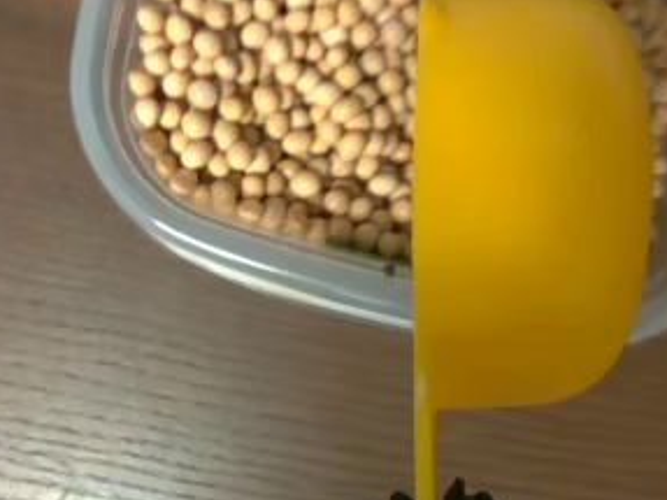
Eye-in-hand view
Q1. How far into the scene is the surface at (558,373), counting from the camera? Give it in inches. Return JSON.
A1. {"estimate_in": 3.8}

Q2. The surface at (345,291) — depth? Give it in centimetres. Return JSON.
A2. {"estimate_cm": 17.5}

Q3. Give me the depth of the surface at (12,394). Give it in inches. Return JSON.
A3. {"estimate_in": 9.6}

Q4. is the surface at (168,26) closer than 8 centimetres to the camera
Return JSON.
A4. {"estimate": false}

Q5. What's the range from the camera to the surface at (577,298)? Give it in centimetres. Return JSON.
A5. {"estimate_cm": 9.4}

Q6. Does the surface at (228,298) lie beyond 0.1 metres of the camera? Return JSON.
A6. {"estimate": true}

